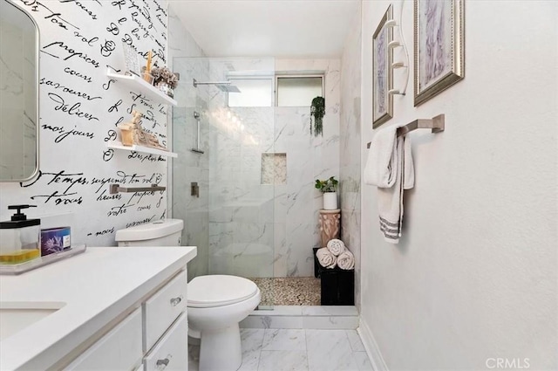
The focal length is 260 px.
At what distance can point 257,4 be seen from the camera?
6.71 ft

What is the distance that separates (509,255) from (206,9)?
96.9 inches

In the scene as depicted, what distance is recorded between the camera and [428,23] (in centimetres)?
98

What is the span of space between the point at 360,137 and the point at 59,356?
201 centimetres

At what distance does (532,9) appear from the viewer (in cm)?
55

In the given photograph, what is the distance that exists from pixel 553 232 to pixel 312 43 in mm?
2602

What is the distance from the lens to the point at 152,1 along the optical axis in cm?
187

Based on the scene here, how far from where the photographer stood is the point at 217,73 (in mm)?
2377

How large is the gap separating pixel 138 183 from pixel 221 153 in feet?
2.70

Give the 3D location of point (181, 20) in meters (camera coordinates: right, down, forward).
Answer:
(-0.84, -1.42, 2.25)

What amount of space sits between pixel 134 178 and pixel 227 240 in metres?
0.99

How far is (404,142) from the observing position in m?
1.08

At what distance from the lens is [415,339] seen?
42.6 inches

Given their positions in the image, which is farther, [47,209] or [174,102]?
[174,102]

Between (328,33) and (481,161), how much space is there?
86.7 inches

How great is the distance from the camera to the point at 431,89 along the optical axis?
0.95 m

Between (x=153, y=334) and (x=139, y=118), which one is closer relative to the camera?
(x=153, y=334)

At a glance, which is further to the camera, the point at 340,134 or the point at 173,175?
the point at 340,134

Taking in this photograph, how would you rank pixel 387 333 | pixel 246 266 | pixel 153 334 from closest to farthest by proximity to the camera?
pixel 153 334 → pixel 387 333 → pixel 246 266

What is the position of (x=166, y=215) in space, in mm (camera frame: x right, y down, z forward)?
(-896, 235, 2070)

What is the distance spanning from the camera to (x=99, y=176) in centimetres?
137

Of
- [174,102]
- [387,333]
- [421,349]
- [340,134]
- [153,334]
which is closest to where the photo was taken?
[153,334]

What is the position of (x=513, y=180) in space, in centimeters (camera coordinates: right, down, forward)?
(54, -1, 59)
